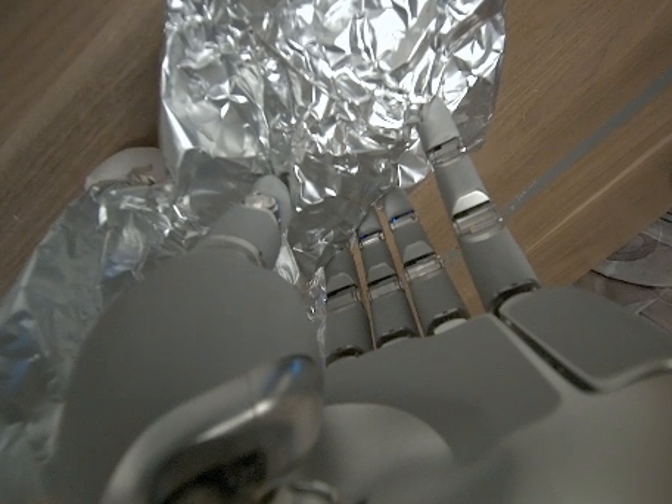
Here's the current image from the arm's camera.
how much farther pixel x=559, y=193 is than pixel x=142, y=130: 0.176 meters.
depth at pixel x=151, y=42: 0.211 meters.
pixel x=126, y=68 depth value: 0.214 meters.
